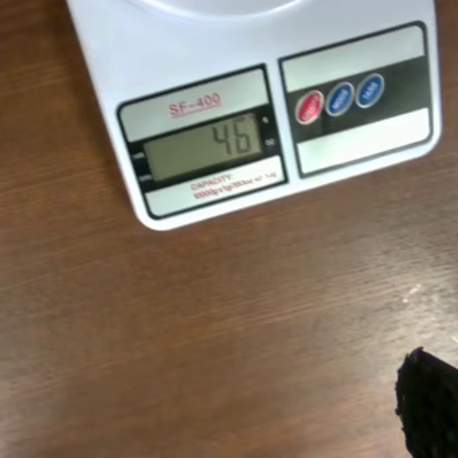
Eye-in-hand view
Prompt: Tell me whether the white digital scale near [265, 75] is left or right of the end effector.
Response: right

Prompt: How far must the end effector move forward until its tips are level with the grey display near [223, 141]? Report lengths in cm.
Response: about 12.2 cm

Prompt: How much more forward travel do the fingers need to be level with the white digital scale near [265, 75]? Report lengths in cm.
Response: about 12.8 cm

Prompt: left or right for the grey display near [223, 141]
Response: right

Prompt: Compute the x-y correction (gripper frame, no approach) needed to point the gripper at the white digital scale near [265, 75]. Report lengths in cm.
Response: right: 2.8 cm, up: 4.4 cm

